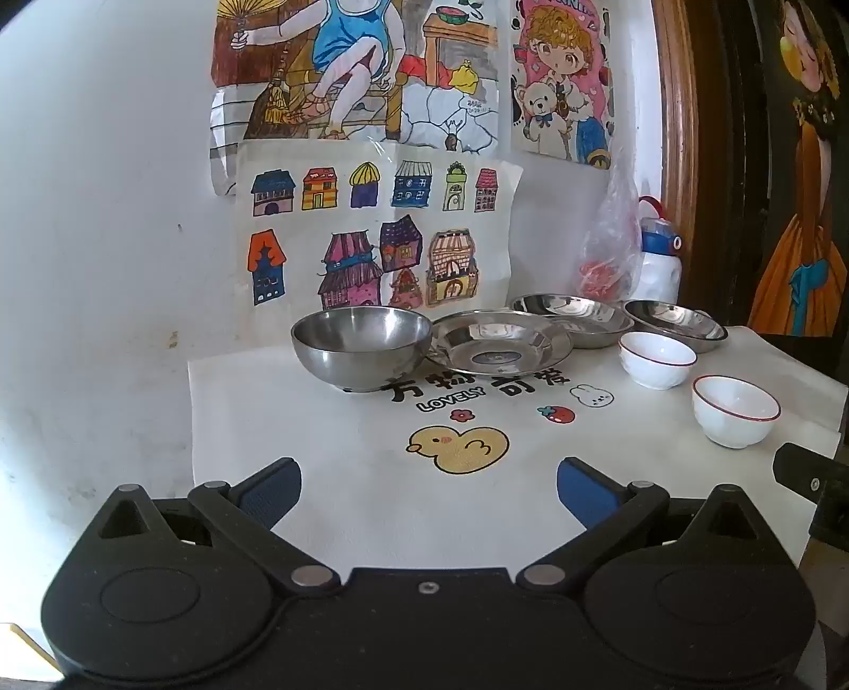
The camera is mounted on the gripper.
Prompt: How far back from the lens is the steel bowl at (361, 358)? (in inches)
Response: The camera is 11.8 in from the steel bowl at (361, 358).

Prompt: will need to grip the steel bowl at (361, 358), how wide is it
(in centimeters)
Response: roughly 10.9 cm

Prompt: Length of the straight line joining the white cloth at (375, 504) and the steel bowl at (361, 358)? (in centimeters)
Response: Around 11.9 cm.

